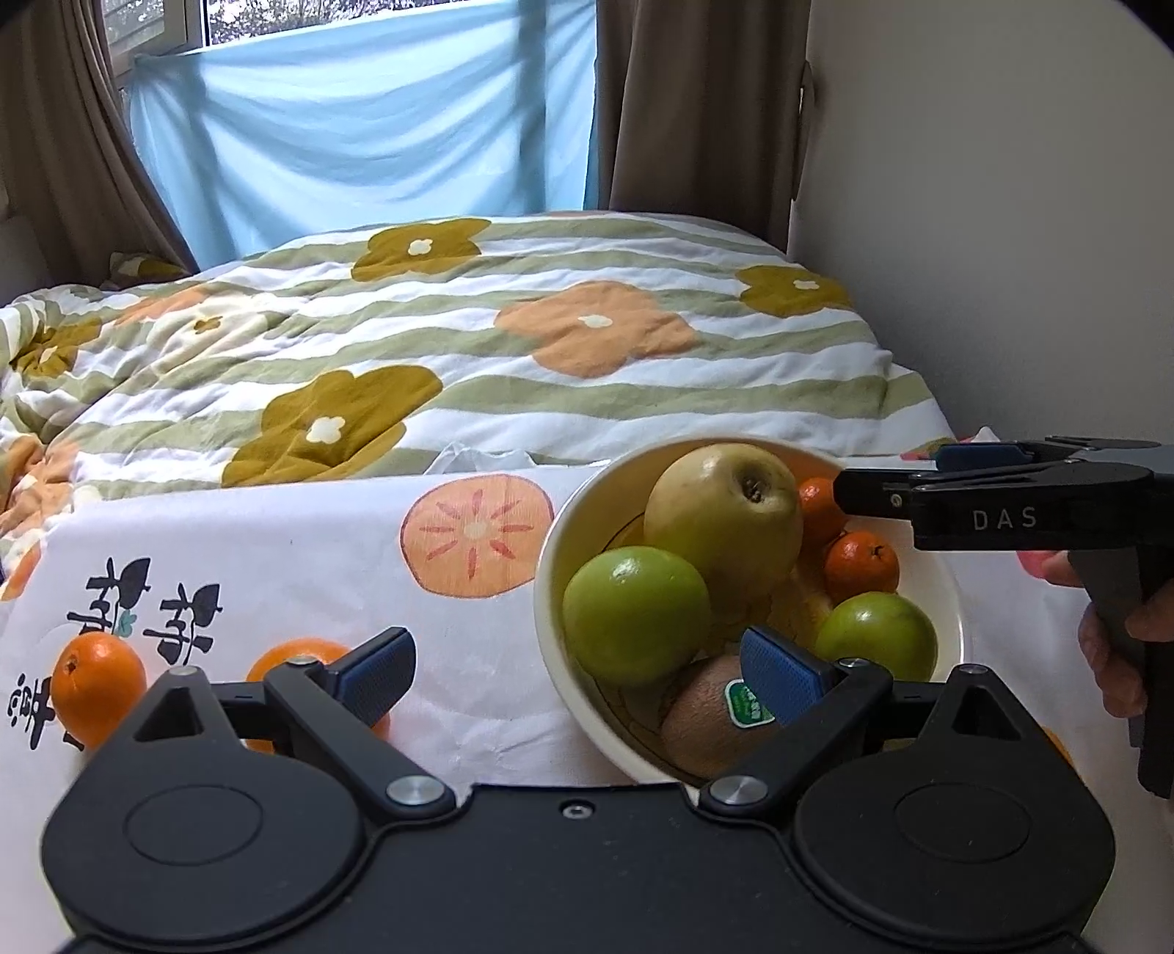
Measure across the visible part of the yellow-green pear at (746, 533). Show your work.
Real size ≈ 6.9 cm
Opposite edges: (672, 463), (789, 573)
Apparent size = √((789 − 672)² + (573 − 463)²) = 161 px
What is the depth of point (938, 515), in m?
0.161
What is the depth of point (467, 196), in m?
1.297
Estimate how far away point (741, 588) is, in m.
0.215
